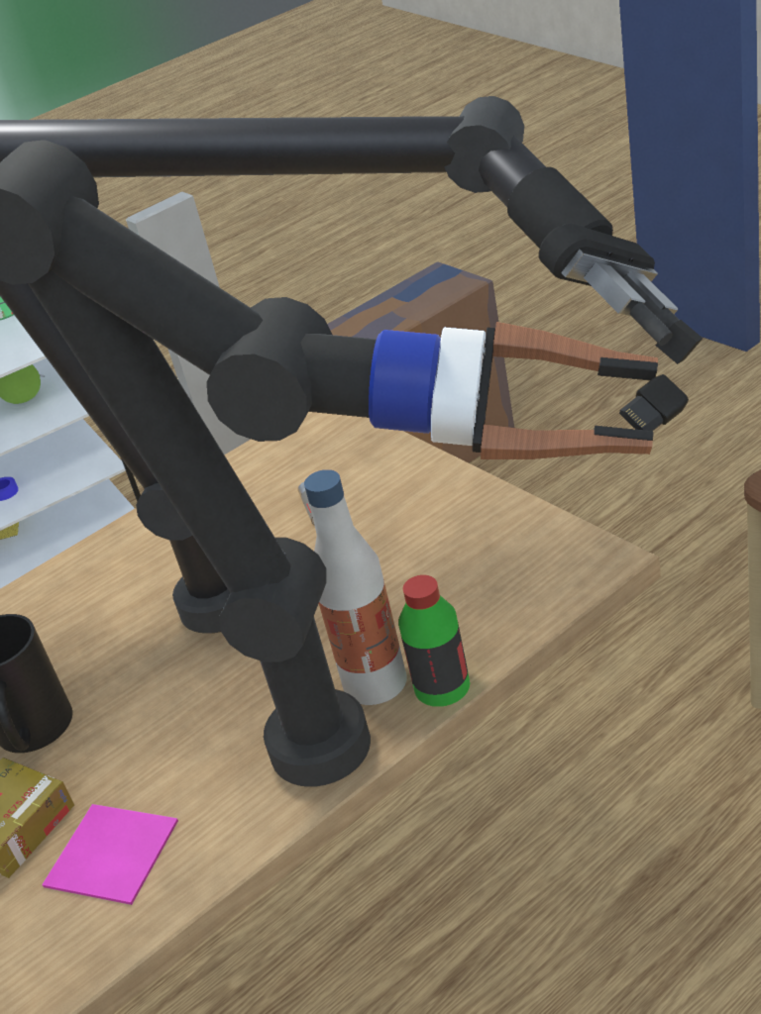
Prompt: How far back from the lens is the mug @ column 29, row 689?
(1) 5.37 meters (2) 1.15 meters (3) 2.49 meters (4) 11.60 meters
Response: (2) 1.15 meters

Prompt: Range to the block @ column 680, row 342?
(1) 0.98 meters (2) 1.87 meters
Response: (1) 0.98 meters

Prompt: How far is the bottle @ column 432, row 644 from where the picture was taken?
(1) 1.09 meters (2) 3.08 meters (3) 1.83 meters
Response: (1) 1.09 meters

